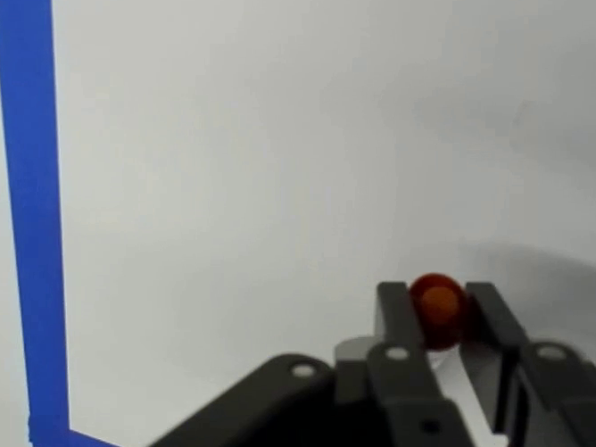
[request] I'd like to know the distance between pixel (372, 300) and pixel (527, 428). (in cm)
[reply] roughly 13.2 centimetres
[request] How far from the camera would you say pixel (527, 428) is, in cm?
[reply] roughly 12.2 centimetres
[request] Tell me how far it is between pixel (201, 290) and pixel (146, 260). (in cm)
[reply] roughly 2.6 centimetres
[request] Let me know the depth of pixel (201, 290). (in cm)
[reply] roughly 27.6 centimetres
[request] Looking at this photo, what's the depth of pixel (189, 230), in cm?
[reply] roughly 26.1 centimetres
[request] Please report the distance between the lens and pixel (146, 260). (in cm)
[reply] roughly 27.6 centimetres
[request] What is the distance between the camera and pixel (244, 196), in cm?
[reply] roughly 24.6 centimetres
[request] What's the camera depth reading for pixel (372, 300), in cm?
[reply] roughly 25.3 centimetres
